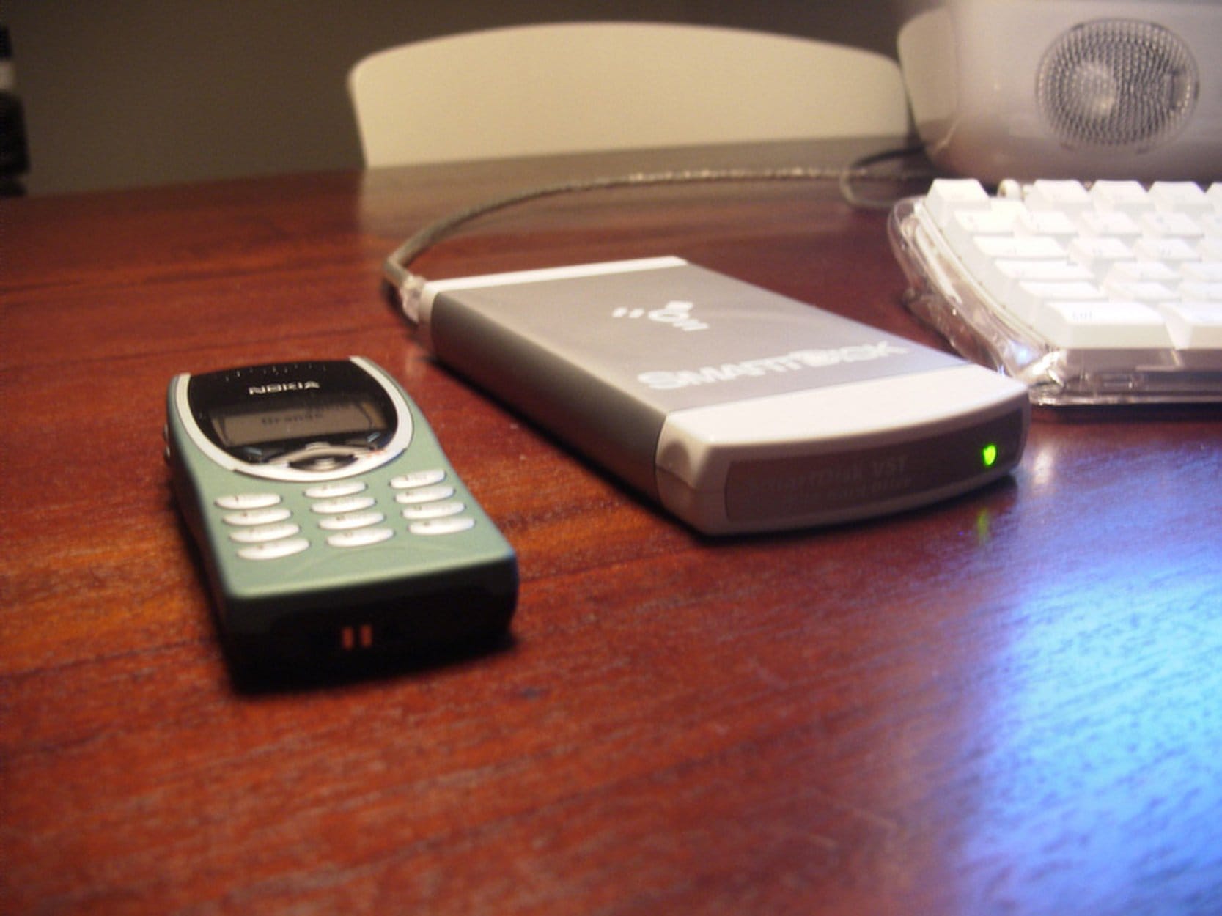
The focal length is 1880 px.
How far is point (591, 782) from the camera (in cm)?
26.5
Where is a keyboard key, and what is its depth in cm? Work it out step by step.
Position in the image: (1102, 325)
Edges: (1033, 320), (1166, 330)
Span in the image = sqrt((1166 - 1033)^2 + (330 - 320)^2) = 133 px
Actual span: about 2.8 cm
Depth = focal length * actual span / span in the image = 1880 * 2.8 / 133 = 39.6 cm
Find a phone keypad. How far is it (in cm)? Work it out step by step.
Position in the image: (344, 514)
Edges: (229, 527), (465, 505)
Span in the image = sqrt((465 - 229)^2 + (527 - 505)^2) = 237 px
Actual span: about 3.8 cm
Depth = focal length * actual span / span in the image = 1880 * 3.8 / 237 = 30.1 cm
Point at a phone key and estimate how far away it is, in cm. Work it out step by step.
Position in the image: (274, 549)
Edges: (238, 555), (308, 544)
Span in the image = sqrt((308 - 238)^2 + (555 - 544)^2) = 71 px
Actual span: about 1.1 cm
Depth = focal length * actual span / span in the image = 1880 * 1.1 / 71 = 29.1 cm
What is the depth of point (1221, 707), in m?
0.283
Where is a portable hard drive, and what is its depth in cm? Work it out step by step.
Position in the image: (730, 390)
Edges: (417, 316), (1018, 458)
Span in the image = sqrt((1018 - 417)^2 + (458 - 316)^2) = 618 px
Actual span: about 11.5 cm
Depth = focal length * actual span / span in the image = 1880 * 11.5 / 618 = 35.0 cm
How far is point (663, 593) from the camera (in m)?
0.313
